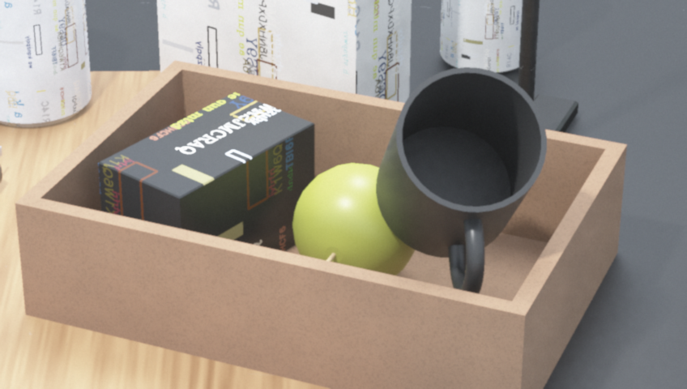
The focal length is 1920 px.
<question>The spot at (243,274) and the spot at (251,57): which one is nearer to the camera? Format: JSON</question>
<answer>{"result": "spot at (243,274)"}</answer>
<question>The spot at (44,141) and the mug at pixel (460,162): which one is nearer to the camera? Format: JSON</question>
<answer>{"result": "mug at pixel (460,162)"}</answer>
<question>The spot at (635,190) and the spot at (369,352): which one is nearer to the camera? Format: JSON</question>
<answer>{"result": "spot at (369,352)"}</answer>
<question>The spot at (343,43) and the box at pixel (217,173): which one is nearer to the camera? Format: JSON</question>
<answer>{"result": "box at pixel (217,173)"}</answer>
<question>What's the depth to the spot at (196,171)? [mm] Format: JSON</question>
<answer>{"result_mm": 1103}</answer>
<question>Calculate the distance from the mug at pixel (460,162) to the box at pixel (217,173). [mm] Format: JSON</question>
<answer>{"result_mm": 139}</answer>
